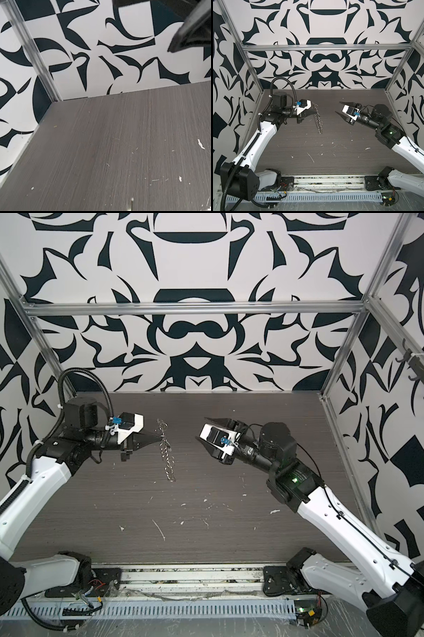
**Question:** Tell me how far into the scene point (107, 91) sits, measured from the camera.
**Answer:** Around 88.8 cm.

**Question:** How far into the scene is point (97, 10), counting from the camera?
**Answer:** Around 71.7 cm.

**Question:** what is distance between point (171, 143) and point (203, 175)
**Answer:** Around 12.0 cm.

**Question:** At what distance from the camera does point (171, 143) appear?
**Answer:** Around 52.5 cm.

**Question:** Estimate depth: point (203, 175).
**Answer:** Around 42.4 cm.

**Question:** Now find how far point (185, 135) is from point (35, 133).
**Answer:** Around 52.7 cm.

